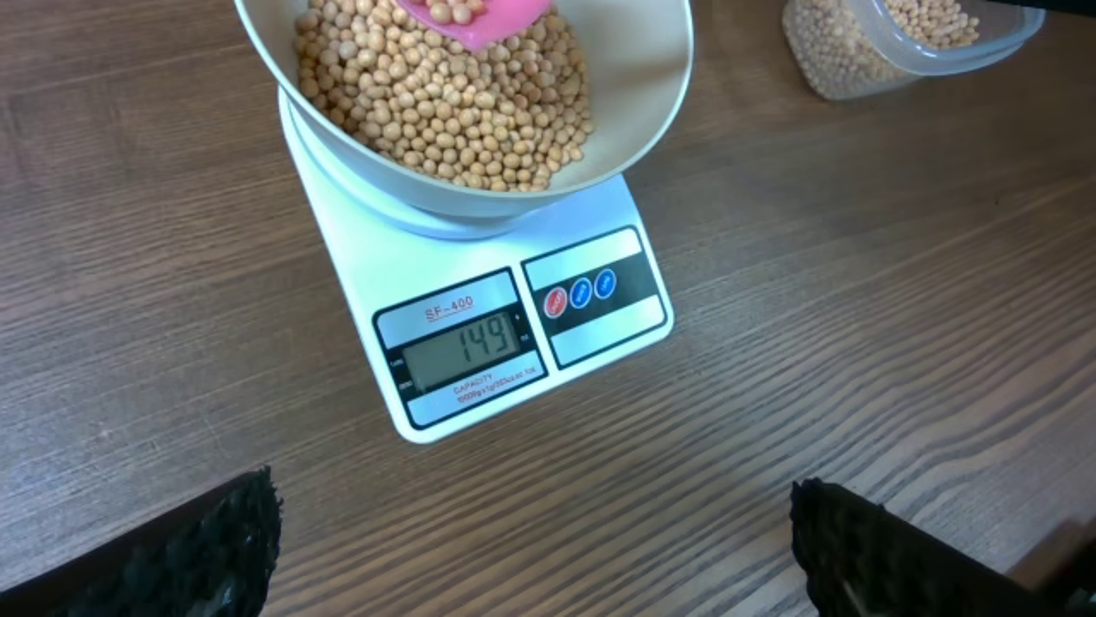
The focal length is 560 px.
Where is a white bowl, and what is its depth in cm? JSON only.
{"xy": [634, 31], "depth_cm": 24.9}
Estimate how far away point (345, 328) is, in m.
0.257
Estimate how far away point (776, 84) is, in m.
0.377
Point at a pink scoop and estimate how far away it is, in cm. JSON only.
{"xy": [497, 28], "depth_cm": 18.5}
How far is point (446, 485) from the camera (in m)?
0.257
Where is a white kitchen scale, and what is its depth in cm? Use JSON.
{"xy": [500, 302], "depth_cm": 26.2}
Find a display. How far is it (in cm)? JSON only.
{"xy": [451, 353], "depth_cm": 25.2}
